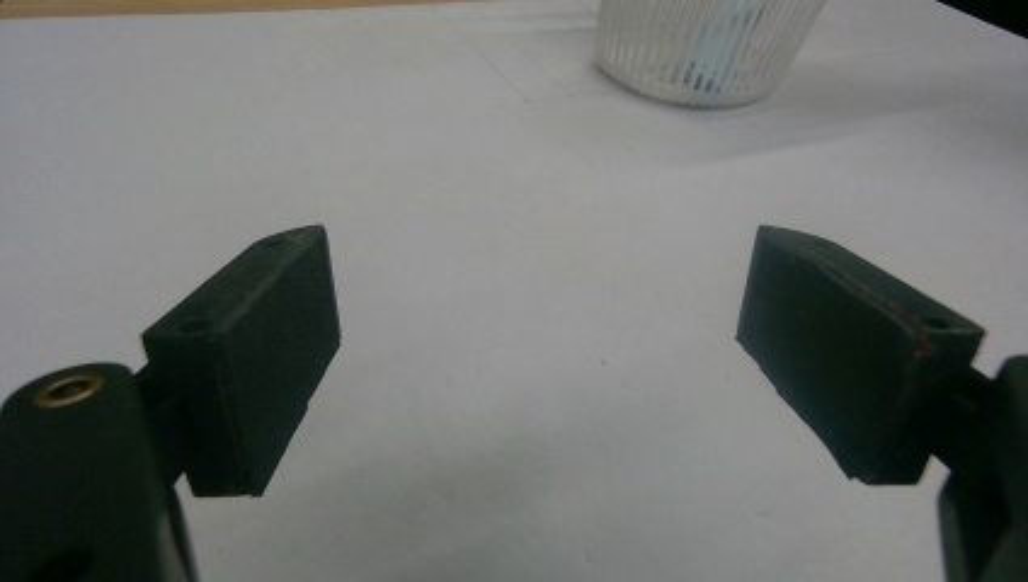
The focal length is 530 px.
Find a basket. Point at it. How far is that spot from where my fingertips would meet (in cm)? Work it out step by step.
Where the fingertips would meet: at (537, 268), depth ≈ 10.8 cm
Basket: at (709, 47), depth ≈ 28.5 cm
Forward = object depth − fingertip depth = 28.5 − 10.8 = 17.7 cm
Right of the fingertips ≈ 10.1 cm
Down from the fingertips ≈ -12.9 cm
Distance = √(forward² + right² + down²) = √(17.7² + 10.1² + (-12.9)²) = 24.1 cm
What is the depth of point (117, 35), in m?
0.295
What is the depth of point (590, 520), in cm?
14.1
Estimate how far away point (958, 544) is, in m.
0.061
